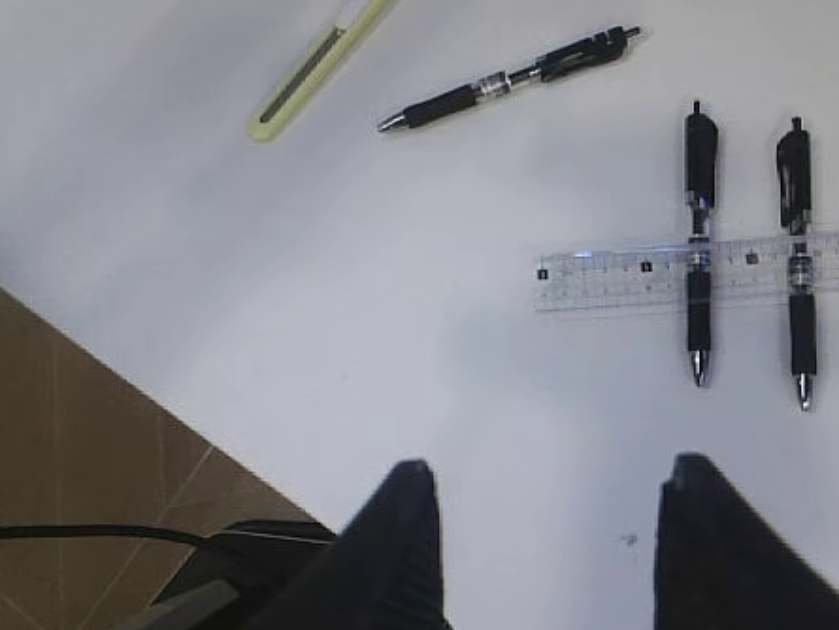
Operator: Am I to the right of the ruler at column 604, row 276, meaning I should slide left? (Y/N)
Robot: N
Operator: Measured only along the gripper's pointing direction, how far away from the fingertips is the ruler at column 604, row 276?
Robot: The ruler at column 604, row 276: 0.309 m.
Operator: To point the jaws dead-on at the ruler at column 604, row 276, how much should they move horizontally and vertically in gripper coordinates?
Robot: Shift 0.036 m right and 0.106 m down.
